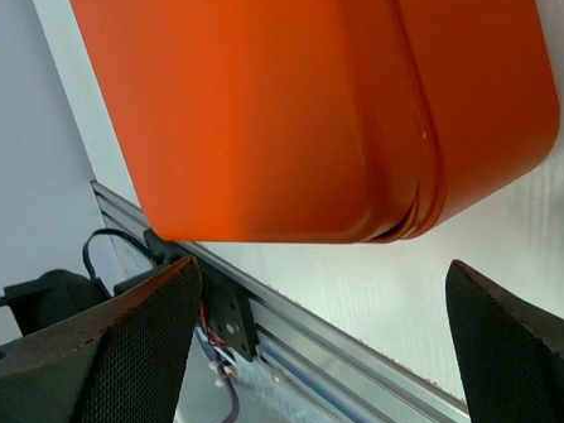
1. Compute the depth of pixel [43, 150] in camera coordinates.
66.5 centimeters.
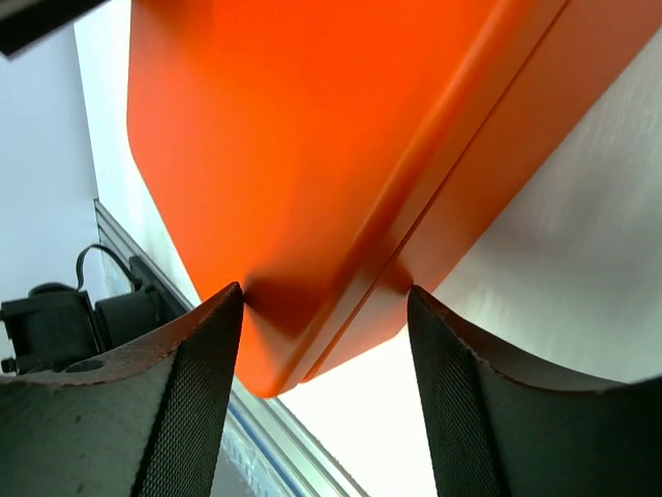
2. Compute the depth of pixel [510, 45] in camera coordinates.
7.1 centimeters.
